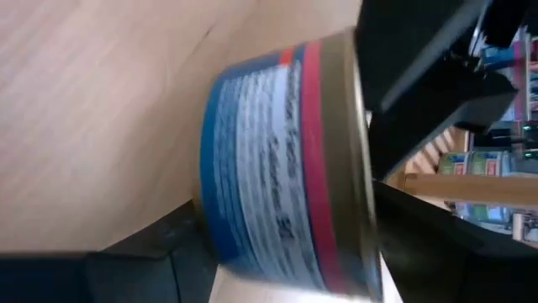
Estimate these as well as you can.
<question>what length is the can at pixel <288, 207>
[a] 7.3 cm
[b] 3.9 cm
[c] 2.1 cm</question>
<answer>a</answer>
<question>Could you tell me the width of the can at pixel <288, 207>?
[a] 3.3 cm
[b] 4.7 cm</question>
<answer>b</answer>
